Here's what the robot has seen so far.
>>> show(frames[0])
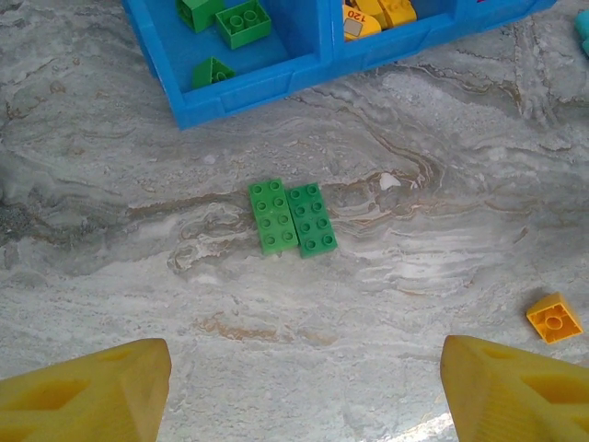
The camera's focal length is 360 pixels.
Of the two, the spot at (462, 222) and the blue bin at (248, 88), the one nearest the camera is the blue bin at (248, 88).
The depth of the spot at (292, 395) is 30 cm.
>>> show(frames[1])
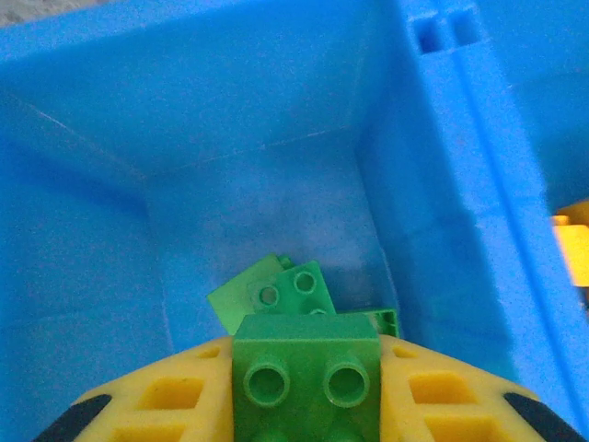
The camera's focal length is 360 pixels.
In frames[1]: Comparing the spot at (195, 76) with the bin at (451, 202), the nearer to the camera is the bin at (451, 202).
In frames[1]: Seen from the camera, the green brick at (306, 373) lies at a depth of 7 cm.
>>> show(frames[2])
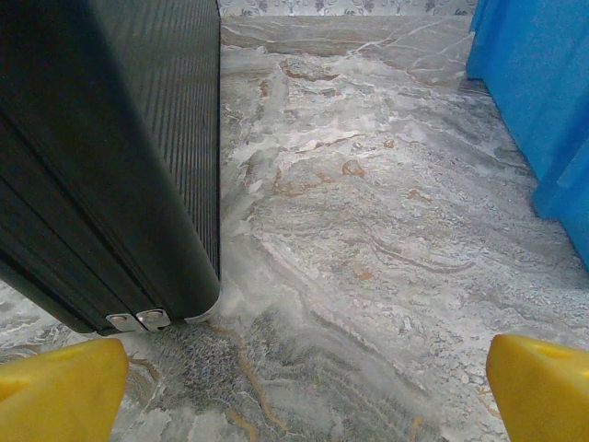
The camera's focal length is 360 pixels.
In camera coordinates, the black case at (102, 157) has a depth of 8 cm.
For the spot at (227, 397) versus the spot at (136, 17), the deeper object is the spot at (227, 397).
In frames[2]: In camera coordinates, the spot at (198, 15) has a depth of 22 cm.
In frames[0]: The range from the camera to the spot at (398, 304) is 34 cm.
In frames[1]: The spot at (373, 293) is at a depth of 20 cm.
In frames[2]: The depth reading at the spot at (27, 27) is 6 cm.
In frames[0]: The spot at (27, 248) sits 31 cm from the camera.
